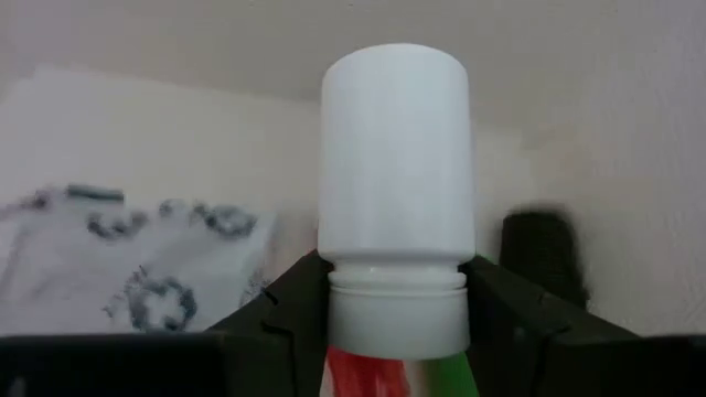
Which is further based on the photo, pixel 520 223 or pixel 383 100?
pixel 520 223

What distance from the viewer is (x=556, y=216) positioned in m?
0.217

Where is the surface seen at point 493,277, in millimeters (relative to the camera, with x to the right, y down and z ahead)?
(31, 17, 80)

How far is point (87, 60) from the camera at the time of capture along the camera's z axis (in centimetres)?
20.9

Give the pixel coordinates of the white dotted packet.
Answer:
[134,259]

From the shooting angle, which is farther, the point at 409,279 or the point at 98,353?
the point at 409,279

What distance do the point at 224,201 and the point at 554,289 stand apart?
191 millimetres

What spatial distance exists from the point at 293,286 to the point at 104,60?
8.44 inches

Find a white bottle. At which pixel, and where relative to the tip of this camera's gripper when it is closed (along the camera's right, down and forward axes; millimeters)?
(396, 165), offset (0, -27, -23)

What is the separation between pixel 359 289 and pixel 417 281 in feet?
0.044

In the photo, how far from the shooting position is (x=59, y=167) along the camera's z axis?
193mm

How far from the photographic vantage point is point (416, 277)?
8.1cm

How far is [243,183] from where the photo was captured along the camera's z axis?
0.213 meters

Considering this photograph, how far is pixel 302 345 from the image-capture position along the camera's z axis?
0.069 meters

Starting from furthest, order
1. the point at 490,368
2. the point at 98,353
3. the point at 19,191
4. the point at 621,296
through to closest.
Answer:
the point at 621,296 → the point at 19,191 → the point at 490,368 → the point at 98,353

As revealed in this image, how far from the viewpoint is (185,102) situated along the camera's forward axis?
0.713 ft

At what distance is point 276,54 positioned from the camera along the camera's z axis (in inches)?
9.02

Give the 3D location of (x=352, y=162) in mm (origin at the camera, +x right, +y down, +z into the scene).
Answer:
(0, -9, 89)

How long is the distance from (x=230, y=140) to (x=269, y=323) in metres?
0.177
